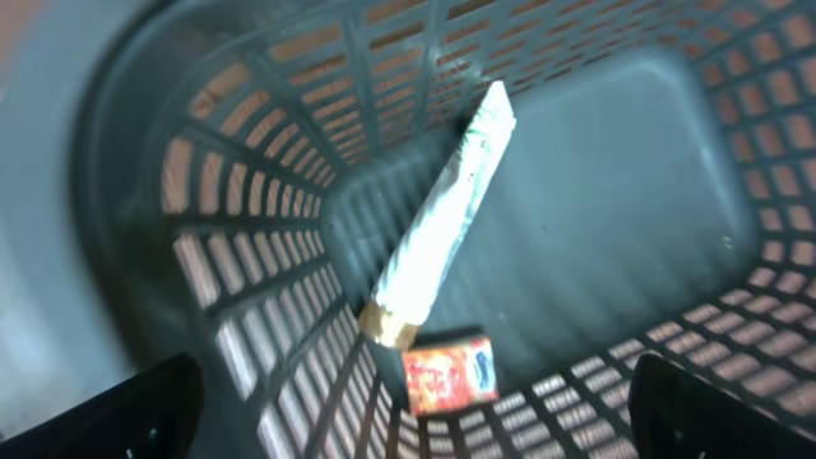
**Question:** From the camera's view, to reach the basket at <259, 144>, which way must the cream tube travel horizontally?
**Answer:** left

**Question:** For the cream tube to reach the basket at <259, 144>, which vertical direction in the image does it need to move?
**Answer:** up

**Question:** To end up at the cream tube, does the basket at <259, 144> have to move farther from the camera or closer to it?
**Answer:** farther

